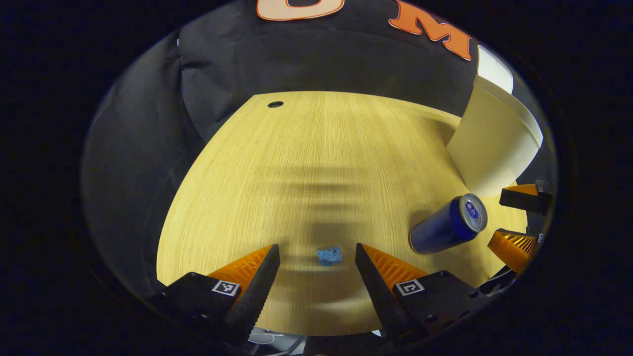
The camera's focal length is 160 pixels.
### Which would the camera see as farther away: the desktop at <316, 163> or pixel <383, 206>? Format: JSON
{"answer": "desktop at <316, 163>"}

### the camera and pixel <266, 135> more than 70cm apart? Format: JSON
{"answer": false}

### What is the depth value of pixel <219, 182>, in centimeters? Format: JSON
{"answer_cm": 22.7}

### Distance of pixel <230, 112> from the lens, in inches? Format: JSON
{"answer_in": 17.3}

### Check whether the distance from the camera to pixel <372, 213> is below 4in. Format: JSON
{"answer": false}

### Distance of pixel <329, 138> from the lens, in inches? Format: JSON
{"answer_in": 11.3}

